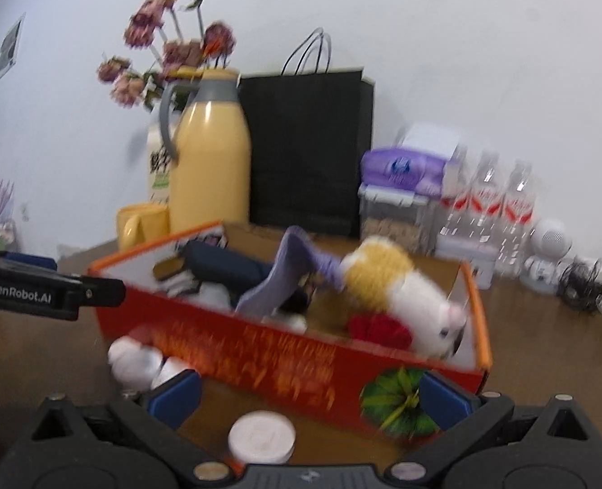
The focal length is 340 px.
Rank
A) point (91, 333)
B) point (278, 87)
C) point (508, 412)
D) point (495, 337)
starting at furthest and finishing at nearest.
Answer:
point (278, 87) → point (495, 337) → point (91, 333) → point (508, 412)

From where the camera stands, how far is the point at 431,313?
0.244 metres

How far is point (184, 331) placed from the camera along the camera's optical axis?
224mm

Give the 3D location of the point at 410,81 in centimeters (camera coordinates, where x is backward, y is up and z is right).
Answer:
(-57.0, 32.2, 20.5)

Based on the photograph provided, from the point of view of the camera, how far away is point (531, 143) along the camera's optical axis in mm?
502

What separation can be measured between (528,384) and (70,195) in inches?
54.85

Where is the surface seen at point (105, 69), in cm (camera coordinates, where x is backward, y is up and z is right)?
(-59.8, 42.0, -44.3)

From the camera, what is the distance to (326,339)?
0.181 metres

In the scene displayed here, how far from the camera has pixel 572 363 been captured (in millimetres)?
266

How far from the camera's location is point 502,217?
51.7 centimetres

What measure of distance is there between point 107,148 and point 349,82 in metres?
0.807

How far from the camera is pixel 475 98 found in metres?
0.529

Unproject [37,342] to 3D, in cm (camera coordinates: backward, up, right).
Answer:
(-25.4, -8.8, -27.3)

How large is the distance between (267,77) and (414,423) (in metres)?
0.603

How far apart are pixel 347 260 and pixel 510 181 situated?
1.459 feet

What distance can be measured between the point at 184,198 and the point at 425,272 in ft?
1.221

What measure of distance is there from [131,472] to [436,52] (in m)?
0.708

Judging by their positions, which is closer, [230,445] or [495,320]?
[230,445]

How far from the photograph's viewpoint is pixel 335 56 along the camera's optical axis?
0.614 meters

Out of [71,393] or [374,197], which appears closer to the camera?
[71,393]

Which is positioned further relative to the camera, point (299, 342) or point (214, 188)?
point (214, 188)

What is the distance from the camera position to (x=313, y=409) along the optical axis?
0.654 feet

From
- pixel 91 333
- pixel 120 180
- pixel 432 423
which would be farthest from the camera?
pixel 120 180
